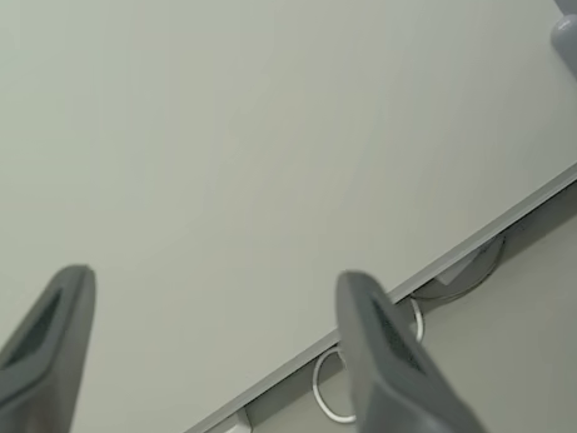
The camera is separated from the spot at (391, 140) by 75.2 cm.
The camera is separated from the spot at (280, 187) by 76.7 cm.
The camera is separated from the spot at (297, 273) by 82.7 cm.
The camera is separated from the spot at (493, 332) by 79.0 cm.
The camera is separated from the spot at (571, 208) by 85.4 cm.
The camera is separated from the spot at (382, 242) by 81.5 cm.
